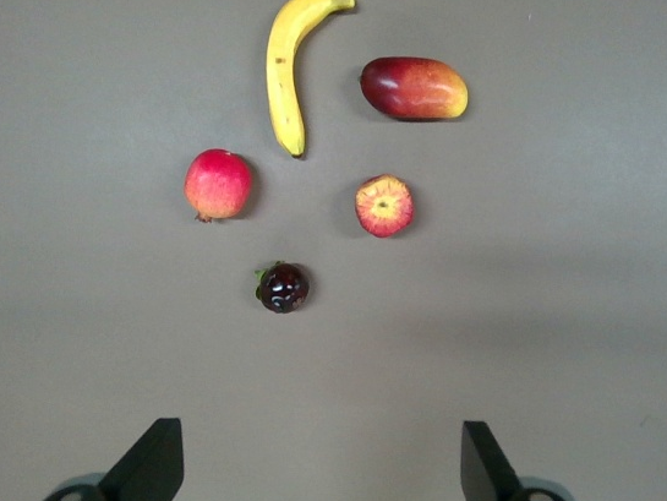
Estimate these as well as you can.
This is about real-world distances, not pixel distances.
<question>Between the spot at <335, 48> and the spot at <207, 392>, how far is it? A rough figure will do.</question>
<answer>Approximately 47 centimeters.</answer>
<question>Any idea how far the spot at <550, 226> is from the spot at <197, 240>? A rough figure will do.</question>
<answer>Approximately 44 centimeters.</answer>
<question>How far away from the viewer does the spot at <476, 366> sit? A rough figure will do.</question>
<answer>Approximately 60 centimeters.</answer>
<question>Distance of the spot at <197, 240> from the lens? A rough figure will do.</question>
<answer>Approximately 61 centimeters.</answer>
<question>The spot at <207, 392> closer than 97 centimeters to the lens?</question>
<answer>Yes.</answer>
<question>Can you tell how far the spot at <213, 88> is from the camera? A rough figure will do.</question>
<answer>Approximately 58 centimeters.</answer>
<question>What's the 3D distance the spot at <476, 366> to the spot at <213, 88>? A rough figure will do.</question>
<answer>Approximately 48 centimeters.</answer>
